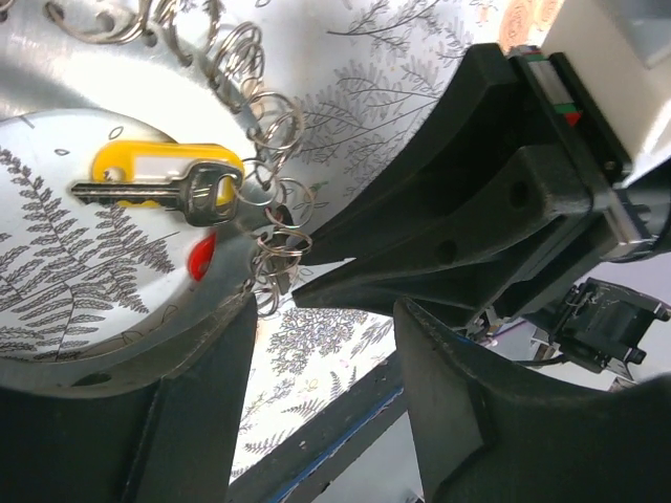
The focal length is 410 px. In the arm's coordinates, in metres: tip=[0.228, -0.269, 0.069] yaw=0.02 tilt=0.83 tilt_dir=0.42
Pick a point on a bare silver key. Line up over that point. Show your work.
Bare silver key: at (192, 194)
Going straight down, the gripper lands at: (246, 253)
Gap right in the image ≈ -0.019 m
Gap up in the image ≈ 0.034 m
Image right, in the arm's axes = (cos(yaw), sin(yaw)) = (cos(0.02), sin(0.02)) = (1.000, 0.020)
Image up, in the arm's axes = (-sin(yaw), cos(yaw)) = (-0.020, 1.000)
Move = gap right · image right + gap up · image up = -0.019 · (1.000, 0.020) + 0.034 · (-0.020, 1.000) = (-0.020, 0.034) m
Target = tip + move = (0.228, -0.269) + (-0.020, 0.034) = (0.208, -0.235) m
Distance to move = √((-0.020)² + 0.034²) = 0.039 m
Lined up before the move (within 0.02 m)? 0.039 ≥ 0.02, so no
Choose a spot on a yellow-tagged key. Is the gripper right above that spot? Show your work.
Yellow-tagged key: at (122, 161)
Going straight down, the gripper lands at: (246, 253)
Gap right in the image ≈ -0.039 m
Gap up in the image ≈ 0.052 m
Image right, in the arm's axes = (cos(yaw), sin(yaw)) = (cos(0.02), sin(0.02)) = (1.000, 0.020)
Image up, in the arm's axes = (-sin(yaw), cos(yaw)) = (-0.020, 1.000)
Move = gap right · image right + gap up · image up = -0.039 · (1.000, 0.020) + 0.052 · (-0.020, 1.000) = (-0.040, 0.051) m
Target = tip + move = (0.228, -0.269) + (-0.040, 0.051) = (0.188, -0.218) m
Distance to move = √((-0.040)² + 0.051²) = 0.065 m
Lined up (within 0.02 m)? 0.065 ≥ 0.02, so no
